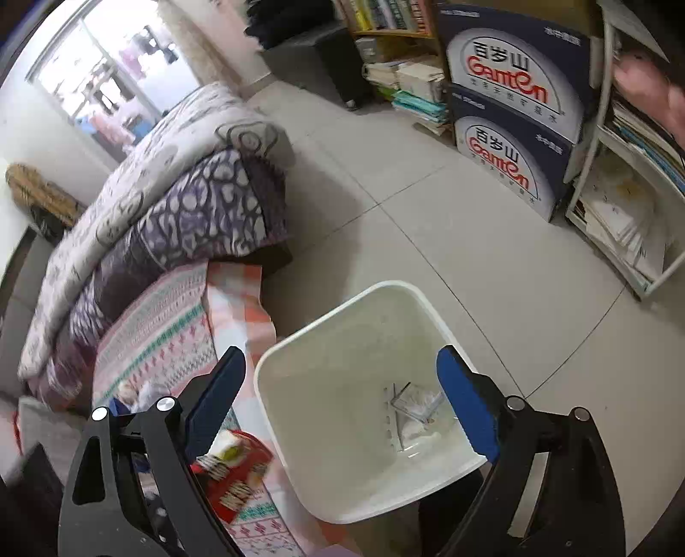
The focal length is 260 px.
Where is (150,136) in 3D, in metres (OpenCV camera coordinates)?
(-1.044, -0.779, 0.993)

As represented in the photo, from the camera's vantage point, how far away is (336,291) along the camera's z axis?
62.9 cm

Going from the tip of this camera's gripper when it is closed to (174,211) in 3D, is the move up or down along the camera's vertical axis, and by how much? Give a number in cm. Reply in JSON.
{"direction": "up", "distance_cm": 17.7}

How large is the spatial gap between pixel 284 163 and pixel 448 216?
1.375 feet

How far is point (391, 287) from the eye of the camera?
0.288 metres

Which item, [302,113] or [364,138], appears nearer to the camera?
[364,138]

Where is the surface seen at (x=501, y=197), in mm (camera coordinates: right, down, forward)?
(419, -218, 581)

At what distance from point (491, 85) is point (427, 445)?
2.444ft

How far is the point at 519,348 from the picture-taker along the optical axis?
427 mm

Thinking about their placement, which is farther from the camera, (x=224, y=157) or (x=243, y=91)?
(x=243, y=91)

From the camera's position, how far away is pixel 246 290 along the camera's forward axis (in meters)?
0.522

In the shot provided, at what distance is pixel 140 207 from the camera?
46.3cm

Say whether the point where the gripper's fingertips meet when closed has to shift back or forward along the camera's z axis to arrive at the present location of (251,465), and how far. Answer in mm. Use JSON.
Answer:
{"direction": "forward", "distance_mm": 39}

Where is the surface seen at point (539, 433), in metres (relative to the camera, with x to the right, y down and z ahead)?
(0.058, 0.045, 0.052)

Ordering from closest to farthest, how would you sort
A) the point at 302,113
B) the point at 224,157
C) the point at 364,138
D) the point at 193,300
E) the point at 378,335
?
the point at 378,335, the point at 193,300, the point at 224,157, the point at 364,138, the point at 302,113

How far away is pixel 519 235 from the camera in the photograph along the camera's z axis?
0.523 metres

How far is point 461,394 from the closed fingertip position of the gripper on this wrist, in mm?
62

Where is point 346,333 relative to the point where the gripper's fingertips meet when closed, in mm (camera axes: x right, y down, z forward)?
(4, 30, 196)

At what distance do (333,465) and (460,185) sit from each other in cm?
70.7

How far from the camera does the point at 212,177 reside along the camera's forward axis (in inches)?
17.48

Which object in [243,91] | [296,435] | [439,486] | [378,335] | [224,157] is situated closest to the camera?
[439,486]

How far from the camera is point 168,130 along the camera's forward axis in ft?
2.520

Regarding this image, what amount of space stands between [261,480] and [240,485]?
0.023 m

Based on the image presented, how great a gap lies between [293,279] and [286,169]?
0.931 ft

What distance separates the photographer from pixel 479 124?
1.697ft

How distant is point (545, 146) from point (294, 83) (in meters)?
1.644

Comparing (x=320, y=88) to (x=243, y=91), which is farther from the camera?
(x=243, y=91)
